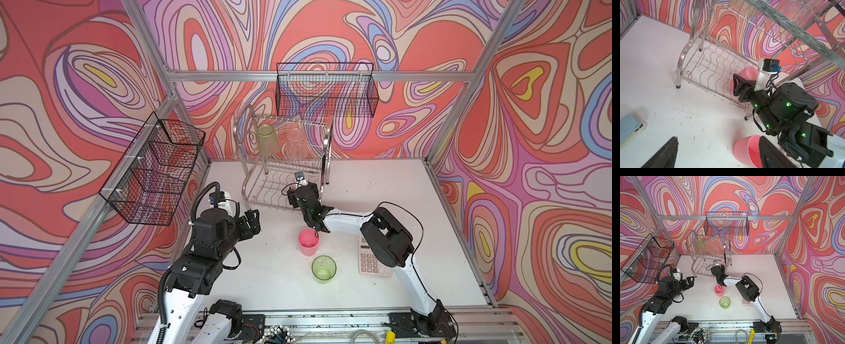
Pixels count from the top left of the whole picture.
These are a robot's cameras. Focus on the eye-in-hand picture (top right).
**The pink cup seen at <746, 73>: still ahead of the fingertips after they advance 37cm in the direction they face?**
no

**what sideways move puts the gripper in line with the pink cup seen at <746, 73>?**
10.0cm right

